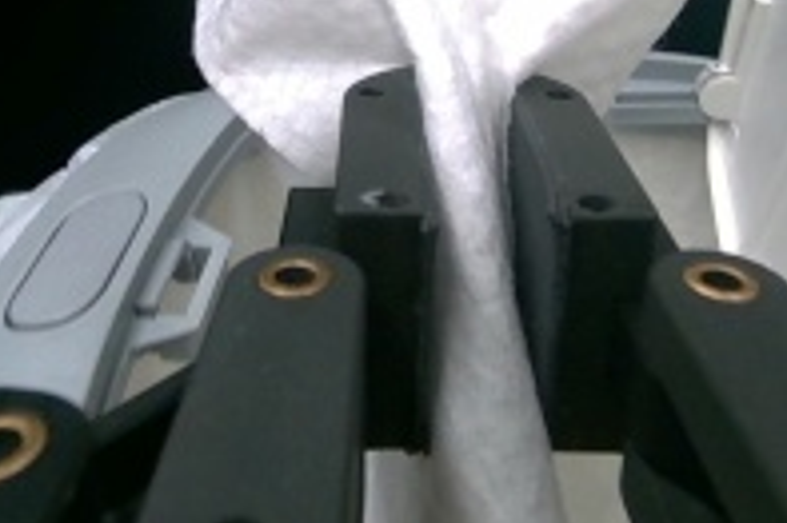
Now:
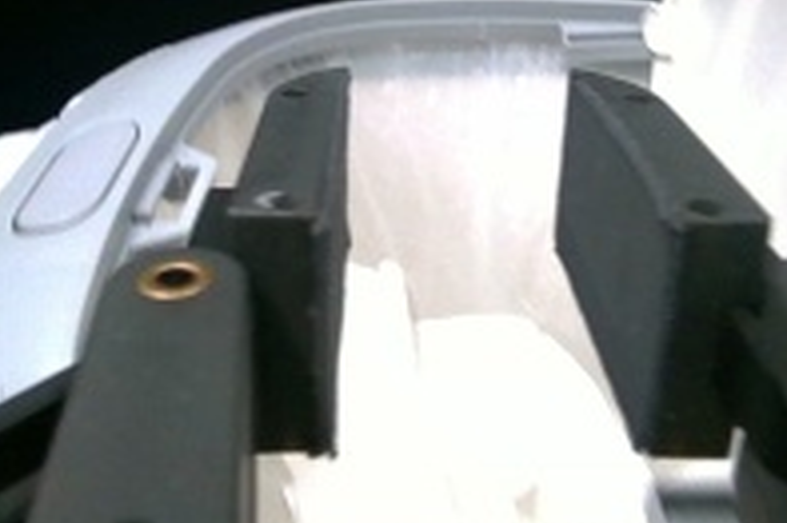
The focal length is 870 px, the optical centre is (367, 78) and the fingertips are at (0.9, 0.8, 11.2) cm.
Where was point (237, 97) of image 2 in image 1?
[256, 153]
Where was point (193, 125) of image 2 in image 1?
[204, 198]
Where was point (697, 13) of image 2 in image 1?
[760, 73]
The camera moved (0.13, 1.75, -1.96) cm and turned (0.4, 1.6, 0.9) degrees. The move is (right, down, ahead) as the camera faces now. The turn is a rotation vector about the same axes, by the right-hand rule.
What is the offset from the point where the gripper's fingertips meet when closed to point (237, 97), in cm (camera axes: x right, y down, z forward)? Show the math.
Match in image 1: (256, 153)
Lens distortion: small
With the camera's turn undone = (256, 153) rotated by (-0.4, -1.6, -0.9) degrees = (232, 161)
Disparity in y = 161 - 97 = 64 px
Pixels from centre = 161 - 78 = 83 px
Depth = (focal length · move down - pixels from centre · move ahead) / disparity = (870 · 1.75 - 83 · (-1.96)) / 64 = (1522.5 - (-162.68)) / 64 = 1685.18 / 64 = 26.3 cm
Right of the camera = (x - centre x) · depth / focal length = (237 - 367) · 26.3 / 870 = -3.9 cm
Down from the camera = (y - centre y) · depth / focal length = (97 - 78) · 26.3 / 870 = 0.6 cm
Offset = (right, down, depth) - fingertips = (-3.9, 0.6, 26.3) - (0.9, 0.8, 11.2) = (-4.8, -0.2, 15.1) cm
Would closing now pinch that exact spot? no
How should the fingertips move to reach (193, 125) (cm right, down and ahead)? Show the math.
Match in image 1: (204, 198)
Lens distortion: small
With the camera's turn undone = (204, 198) rotated by (-0.4, -1.6, -0.9) degrees = (181, 208)
Disparity in y = 208 - 125 = 83 px
Pixels from centre = 208 - 78 = 130 px
Depth = (focal length · move down - pixels from centre · move ahead) / disparity = (870 · 1.75 - 130 · (-1.96)) / 83 = (1522.5 - (-254.8)) / 83 = 1777.3 / 83 = 21.4 cm
Right of the camera = (x - centre x) · depth / focal length = (193 - 367) · 21.4 / 870 = -4.3 cm
Down from the camera = (y - centre y) · depth / focal length = (125 - 78) · 21.4 / 870 = 1.2 cm
Offset = (right, down, depth) - fingertips = (-4.3, 1.2, 21.4) - (0.9, 0.8, 11.2) = (-5.2, 0.4, 10.2) cm
Would closing now pinch that exact spot? no
